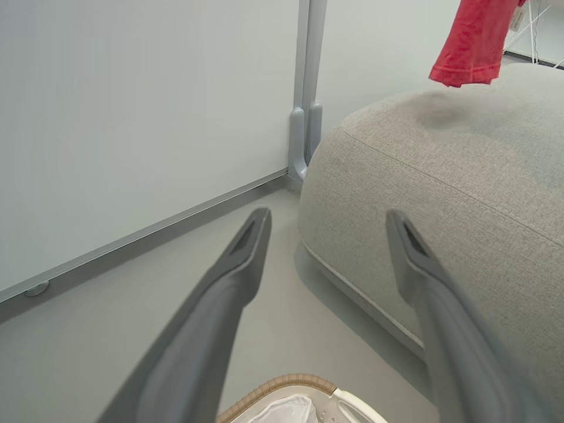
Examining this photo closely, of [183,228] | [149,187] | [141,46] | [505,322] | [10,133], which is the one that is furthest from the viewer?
[183,228]

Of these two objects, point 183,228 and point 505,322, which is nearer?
point 505,322

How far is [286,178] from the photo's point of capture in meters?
0.846

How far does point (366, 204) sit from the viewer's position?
35.4 cm

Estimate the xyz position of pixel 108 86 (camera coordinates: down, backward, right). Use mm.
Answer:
(-175, -417, -240)

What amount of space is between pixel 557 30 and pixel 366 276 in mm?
3713

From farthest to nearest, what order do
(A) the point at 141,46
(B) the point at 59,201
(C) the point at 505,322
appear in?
(B) the point at 59,201 > (A) the point at 141,46 > (C) the point at 505,322

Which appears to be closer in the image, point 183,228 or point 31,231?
point 31,231

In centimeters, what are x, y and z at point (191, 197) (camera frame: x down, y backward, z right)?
(-3.0, -61.5, -18.2)

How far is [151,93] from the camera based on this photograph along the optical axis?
1.502 ft

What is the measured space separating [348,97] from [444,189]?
1.858 feet

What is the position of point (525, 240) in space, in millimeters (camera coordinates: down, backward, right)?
(29, -245, 234)

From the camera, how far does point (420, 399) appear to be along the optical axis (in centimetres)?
41.7

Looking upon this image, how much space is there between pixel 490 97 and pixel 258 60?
0.422m

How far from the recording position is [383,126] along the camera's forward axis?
0.370 meters

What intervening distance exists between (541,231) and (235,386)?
0.441 m

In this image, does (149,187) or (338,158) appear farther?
(149,187)

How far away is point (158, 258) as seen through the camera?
2.031 feet

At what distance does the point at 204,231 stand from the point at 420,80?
0.929 m

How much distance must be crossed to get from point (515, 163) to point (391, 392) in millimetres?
374

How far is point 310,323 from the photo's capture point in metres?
0.513

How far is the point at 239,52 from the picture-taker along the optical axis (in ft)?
1.681

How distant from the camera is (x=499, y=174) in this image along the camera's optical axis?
0.281m
